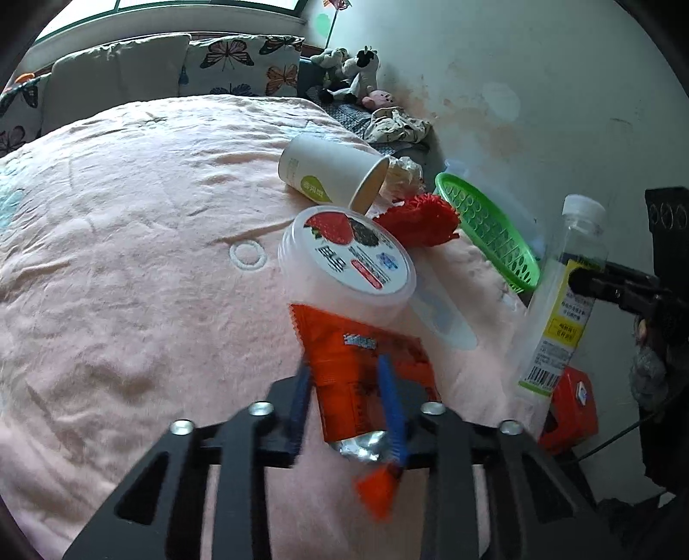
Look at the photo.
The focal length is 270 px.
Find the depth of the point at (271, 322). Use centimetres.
15.2 centimetres

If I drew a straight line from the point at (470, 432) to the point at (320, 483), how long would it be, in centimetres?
8.3 centimetres

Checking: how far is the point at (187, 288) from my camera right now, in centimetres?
14.1 centimetres

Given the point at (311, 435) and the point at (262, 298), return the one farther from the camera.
The point at (262, 298)

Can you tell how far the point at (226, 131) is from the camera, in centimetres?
26.9 centimetres

